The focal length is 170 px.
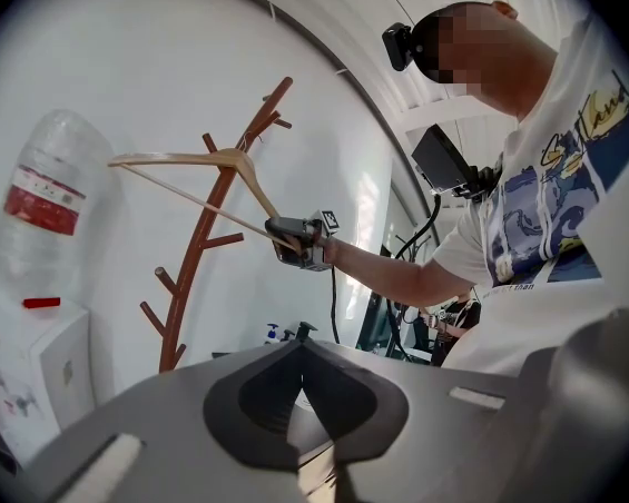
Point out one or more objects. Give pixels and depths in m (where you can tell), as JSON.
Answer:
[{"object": "hanger", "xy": [186, 161]}, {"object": "rack", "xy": [189, 274], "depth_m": 0.283}]

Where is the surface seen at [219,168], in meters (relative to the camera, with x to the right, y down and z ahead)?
(-0.204, -0.185, 0.317)

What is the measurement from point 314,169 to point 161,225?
2.382ft

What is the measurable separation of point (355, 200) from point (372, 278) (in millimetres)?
803

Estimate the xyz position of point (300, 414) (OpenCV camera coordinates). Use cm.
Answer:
(-3.2, 45.0, 34.8)

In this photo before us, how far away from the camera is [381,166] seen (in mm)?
1373

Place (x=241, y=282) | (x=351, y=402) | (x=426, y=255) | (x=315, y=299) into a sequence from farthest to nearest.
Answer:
(x=426, y=255)
(x=315, y=299)
(x=241, y=282)
(x=351, y=402)

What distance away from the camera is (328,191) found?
91.4 centimetres

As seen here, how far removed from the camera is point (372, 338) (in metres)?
1.93

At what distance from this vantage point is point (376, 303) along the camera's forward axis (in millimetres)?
1939

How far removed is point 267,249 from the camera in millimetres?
676

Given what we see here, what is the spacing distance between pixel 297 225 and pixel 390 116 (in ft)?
5.25

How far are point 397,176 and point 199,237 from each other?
83.61 inches

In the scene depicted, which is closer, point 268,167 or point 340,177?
point 268,167

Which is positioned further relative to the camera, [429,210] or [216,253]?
[429,210]

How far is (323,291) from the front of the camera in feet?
3.01

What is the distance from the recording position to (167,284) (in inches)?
8.94

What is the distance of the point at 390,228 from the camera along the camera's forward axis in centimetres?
195.5
